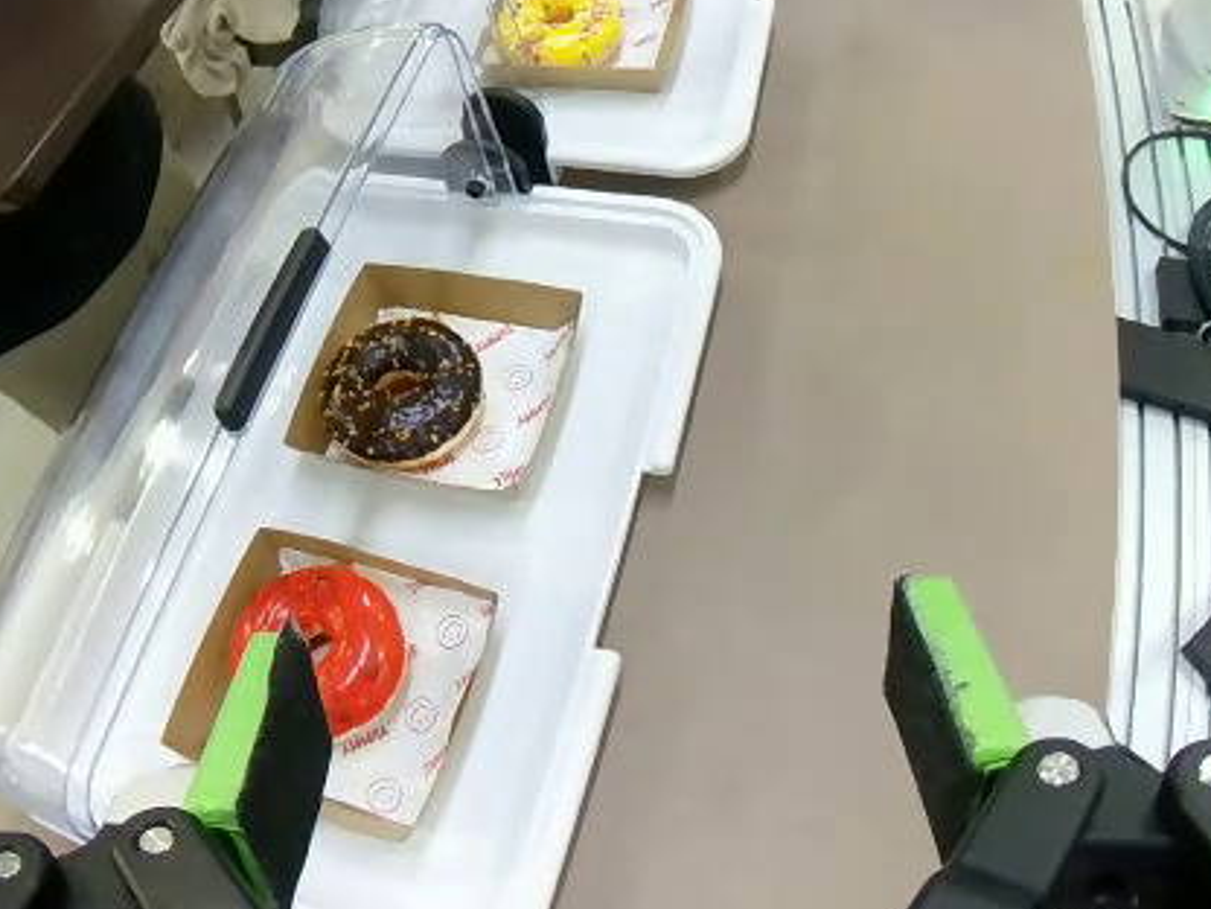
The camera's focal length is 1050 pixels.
Query: Measure the width of the chocolate donut near (403, 391) from the image.
Result: about 9.0 cm
Query: Which sits further from the lens, the red donut near (339, 607) or the chocolate donut near (403, 391)?
Result: the chocolate donut
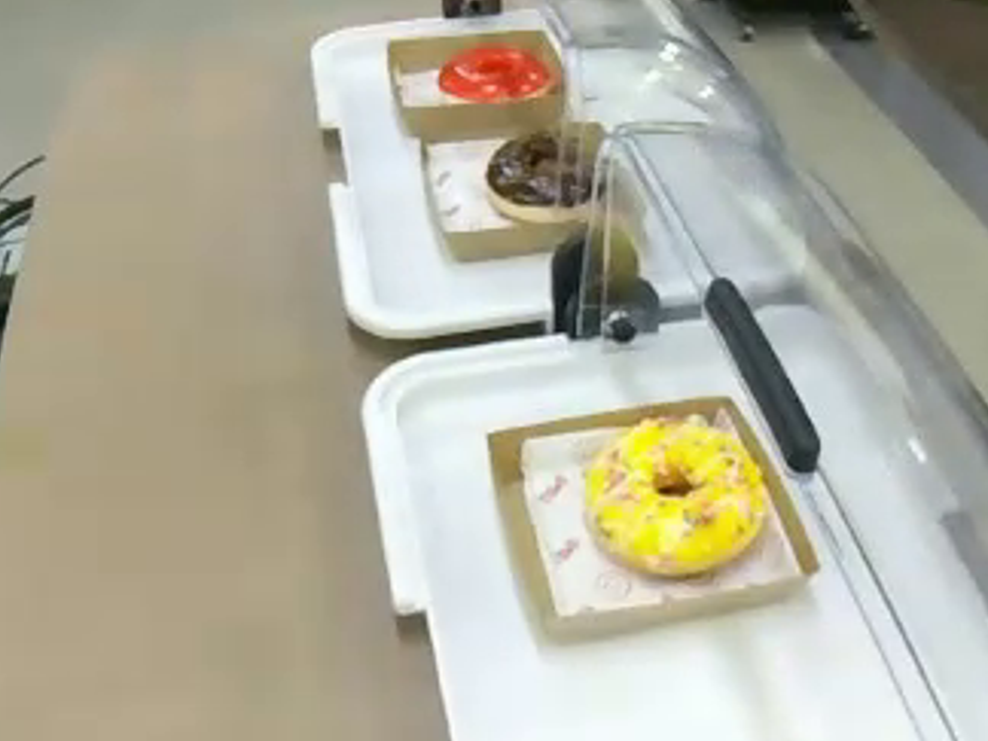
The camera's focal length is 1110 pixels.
Query: Measure the width of the yellow donut from the image.
Result: about 9.2 cm
